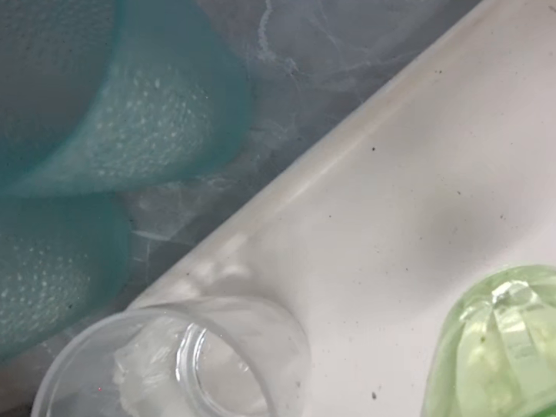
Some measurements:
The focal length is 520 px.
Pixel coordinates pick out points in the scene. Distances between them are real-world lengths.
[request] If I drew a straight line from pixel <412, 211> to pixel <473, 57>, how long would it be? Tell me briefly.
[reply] Between pixel <412, 211> and pixel <473, 57>, the distance is 0.067 m.
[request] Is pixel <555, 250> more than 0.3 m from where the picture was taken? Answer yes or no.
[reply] No.
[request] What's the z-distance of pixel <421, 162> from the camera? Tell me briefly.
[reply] From the lens, pixel <421, 162> is about 0.215 m away.
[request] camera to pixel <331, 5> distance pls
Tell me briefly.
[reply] The scene depth at pixel <331, 5> is 0.230 m.
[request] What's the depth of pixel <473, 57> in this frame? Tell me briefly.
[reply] Pixel <473, 57> is at a depth of 0.208 m.
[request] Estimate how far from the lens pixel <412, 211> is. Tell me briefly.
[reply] Pixel <412, 211> is at a depth of 0.216 m.
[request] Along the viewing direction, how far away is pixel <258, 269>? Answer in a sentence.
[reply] Relative to the camera, pixel <258, 269> sits at a depth of 0.237 m.
